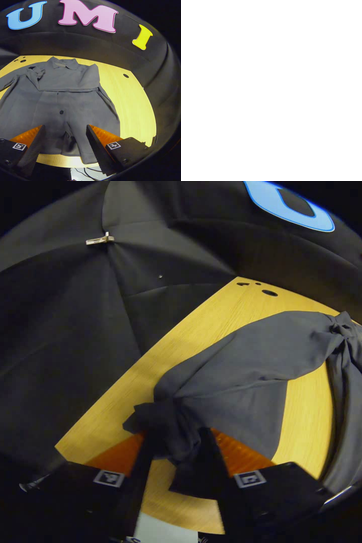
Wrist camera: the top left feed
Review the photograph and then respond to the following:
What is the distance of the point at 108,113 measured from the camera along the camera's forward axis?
308mm

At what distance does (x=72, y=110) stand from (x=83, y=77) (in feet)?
0.664

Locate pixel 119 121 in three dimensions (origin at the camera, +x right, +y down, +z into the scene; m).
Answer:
(0.125, 0.134, 0.288)

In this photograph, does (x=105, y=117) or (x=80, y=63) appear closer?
(x=105, y=117)

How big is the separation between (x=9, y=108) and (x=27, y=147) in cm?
25.6

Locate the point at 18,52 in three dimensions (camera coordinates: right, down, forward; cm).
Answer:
(-60.7, -41.5, 42.5)

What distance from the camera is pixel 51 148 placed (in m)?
0.148

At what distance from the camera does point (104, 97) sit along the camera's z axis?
362 millimetres

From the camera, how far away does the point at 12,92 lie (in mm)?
222

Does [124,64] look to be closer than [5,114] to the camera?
No

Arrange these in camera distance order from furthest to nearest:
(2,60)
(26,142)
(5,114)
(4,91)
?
(2,60), (4,91), (5,114), (26,142)

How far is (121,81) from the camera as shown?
54.4 centimetres

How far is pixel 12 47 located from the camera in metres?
0.333

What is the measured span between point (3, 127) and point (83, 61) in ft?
2.169

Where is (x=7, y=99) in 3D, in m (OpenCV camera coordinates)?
(-0.319, 0.041, 0.190)

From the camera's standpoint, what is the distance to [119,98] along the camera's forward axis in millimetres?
407

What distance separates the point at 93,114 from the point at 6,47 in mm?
862

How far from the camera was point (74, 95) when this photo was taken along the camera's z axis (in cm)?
32.8

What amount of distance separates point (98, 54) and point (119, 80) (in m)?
0.272

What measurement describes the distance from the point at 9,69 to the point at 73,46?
1.683 feet

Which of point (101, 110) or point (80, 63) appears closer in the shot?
point (101, 110)

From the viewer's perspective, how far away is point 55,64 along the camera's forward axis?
0.460 metres

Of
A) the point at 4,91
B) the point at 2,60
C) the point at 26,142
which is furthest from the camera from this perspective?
the point at 2,60
